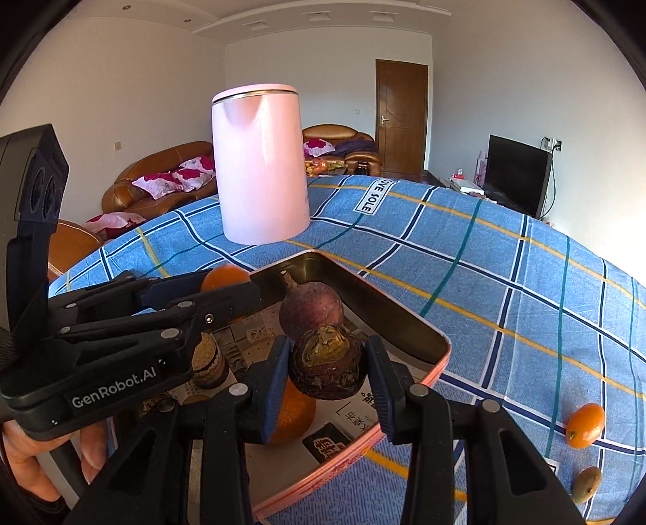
(1) how far between the dark brown round fruit at (326,360) and the pink container at (256,121)
[cm]
Solution: 27.3
(2) What width must the gripper clear to close on the dark brown round fruit at (326,360)? [cm]
Solution: 3.6
(3) Give me the depth of the pink container at (256,121). [cm]
Solution: 24.2
(4) what depth is the dark brown round fruit at (326,360) at
[cm]
Solution: 10.4
